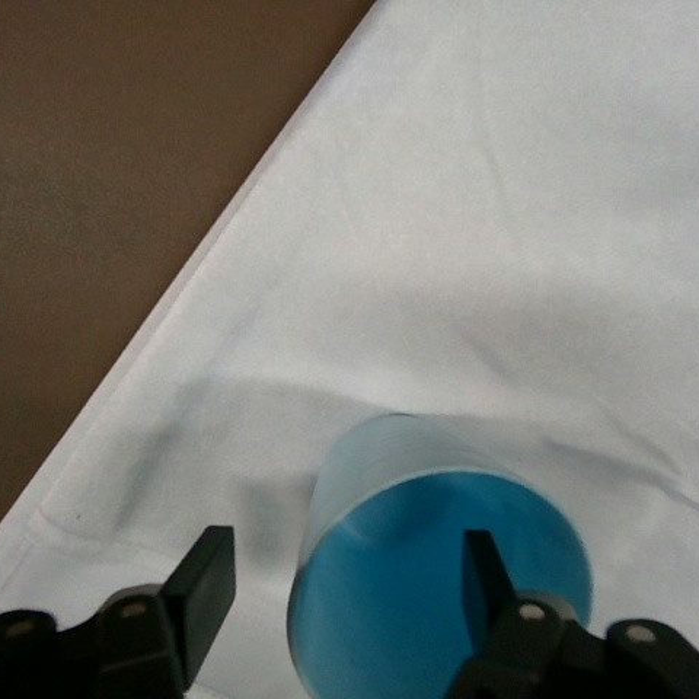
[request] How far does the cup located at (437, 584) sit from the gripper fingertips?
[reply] About 4.0 cm.
